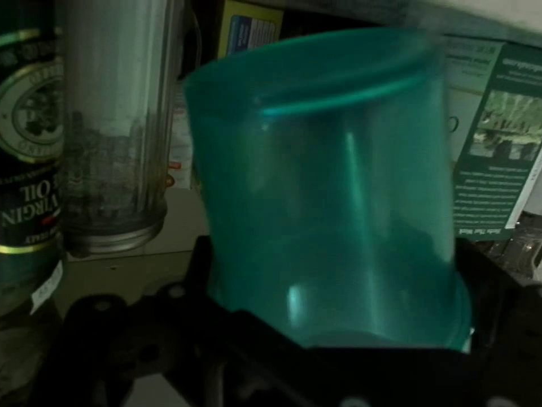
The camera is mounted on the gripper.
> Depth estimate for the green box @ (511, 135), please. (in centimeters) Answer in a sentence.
The green box @ (511, 135) sits 23.3 cm from the camera.
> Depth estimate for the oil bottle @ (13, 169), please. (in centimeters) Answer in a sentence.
The oil bottle @ (13, 169) sits 13.2 cm from the camera.
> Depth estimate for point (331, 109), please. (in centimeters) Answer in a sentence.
Point (331, 109) sits 11.5 cm from the camera.
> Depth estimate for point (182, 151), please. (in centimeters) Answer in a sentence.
Point (182, 151) sits 27.4 cm from the camera.
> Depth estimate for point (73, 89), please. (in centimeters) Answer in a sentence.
Point (73, 89) sits 17.2 cm from the camera.
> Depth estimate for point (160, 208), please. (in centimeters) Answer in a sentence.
Point (160, 208) sits 22.8 cm from the camera.
